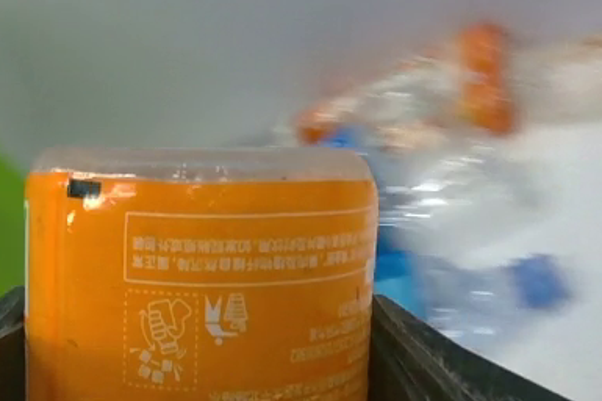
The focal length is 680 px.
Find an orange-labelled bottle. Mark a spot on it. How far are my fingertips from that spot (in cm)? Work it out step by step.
Where the fingertips would meet: at (198, 305), depth ≈ 14.9 cm
Orange-labelled bottle: at (199, 364), depth ≈ 9.5 cm
Ahead = object depth − fingertip depth = 9.5 − 14.9 = -5.4 cm
Right of the fingertips ≈ 0.1 cm
Down from the fingertips ≈ 0.2 cm
Total distance = √(ahead² + right² + down²) = √((-5.4)² + 0.1² + 0.2²) = 5.4 cm
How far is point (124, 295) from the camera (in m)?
0.095
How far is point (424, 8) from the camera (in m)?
0.513
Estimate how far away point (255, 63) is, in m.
0.603
